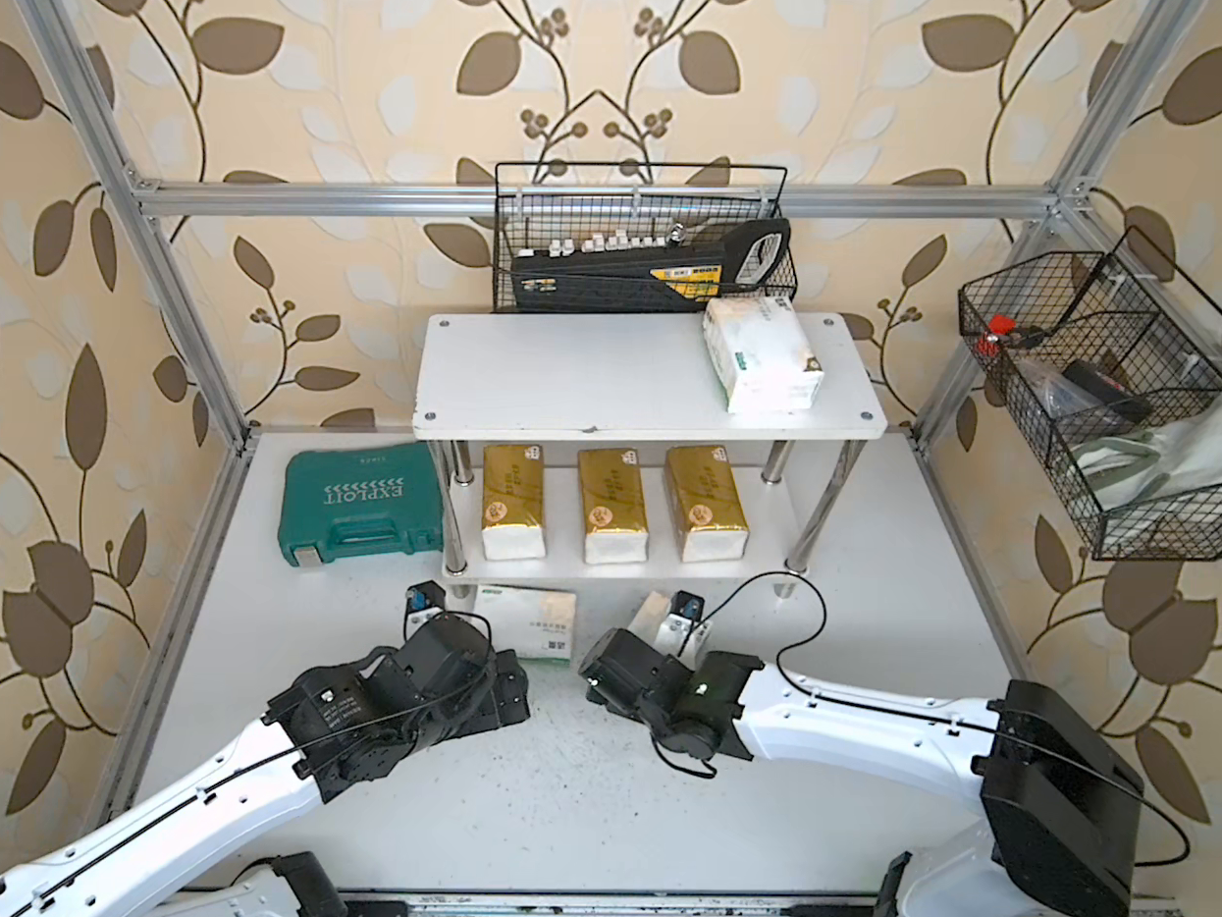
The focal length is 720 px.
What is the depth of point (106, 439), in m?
0.917
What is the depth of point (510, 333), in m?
0.855
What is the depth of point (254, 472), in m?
1.194
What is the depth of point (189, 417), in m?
1.148
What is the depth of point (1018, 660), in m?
1.012
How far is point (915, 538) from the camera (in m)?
1.090
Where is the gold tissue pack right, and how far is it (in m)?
(711, 520), 0.933 m
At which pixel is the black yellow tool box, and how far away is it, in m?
(671, 268), 0.827 m
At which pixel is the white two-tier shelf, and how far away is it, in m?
(568, 385), 0.796 m
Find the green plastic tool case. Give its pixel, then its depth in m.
(365, 500), 1.070 m
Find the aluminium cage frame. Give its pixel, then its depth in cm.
(166, 213), 96.6 cm
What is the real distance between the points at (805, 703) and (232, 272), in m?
0.937
